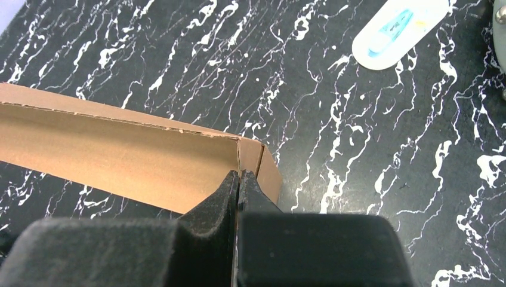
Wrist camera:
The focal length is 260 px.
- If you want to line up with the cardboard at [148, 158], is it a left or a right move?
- left
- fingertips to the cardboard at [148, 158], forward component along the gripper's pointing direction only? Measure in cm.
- ~3.5 cm
